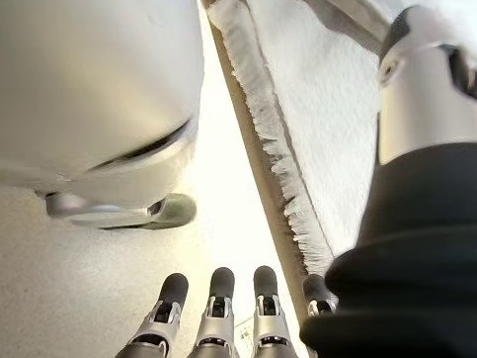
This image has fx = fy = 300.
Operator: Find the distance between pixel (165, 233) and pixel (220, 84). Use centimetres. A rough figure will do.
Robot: ~26 cm
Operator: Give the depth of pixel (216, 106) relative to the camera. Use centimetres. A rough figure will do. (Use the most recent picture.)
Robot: ~51 cm
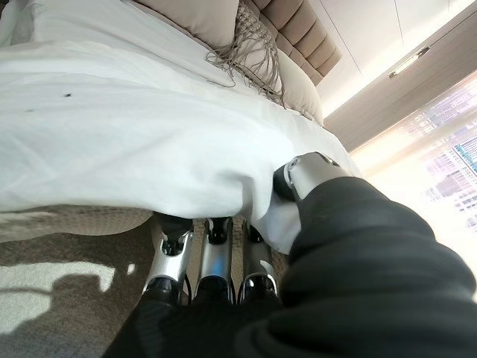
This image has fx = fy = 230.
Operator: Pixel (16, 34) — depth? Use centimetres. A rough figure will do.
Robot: ~31 cm
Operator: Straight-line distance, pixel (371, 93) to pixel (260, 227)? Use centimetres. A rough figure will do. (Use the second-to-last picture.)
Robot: ~29 cm
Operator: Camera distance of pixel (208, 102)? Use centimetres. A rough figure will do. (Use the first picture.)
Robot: ~51 cm
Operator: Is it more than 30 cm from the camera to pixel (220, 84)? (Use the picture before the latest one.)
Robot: yes
